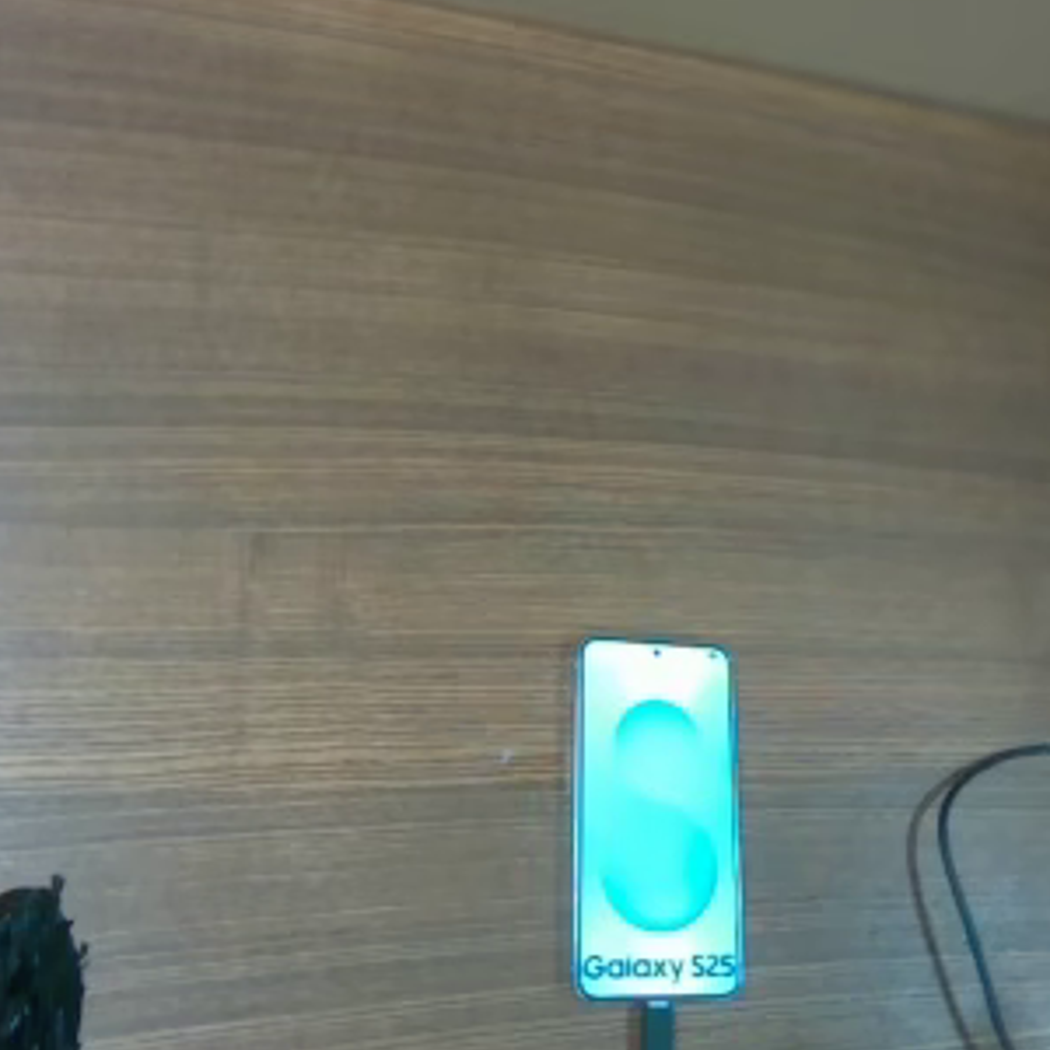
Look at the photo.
**Question:** 0.13 m wide hole, the small rectangular smartphone pass or not
Reply YES or NO.
**Answer:** YES

**Question:** real length of the small rectangular smartphone?
**Answer:** 0.144 m

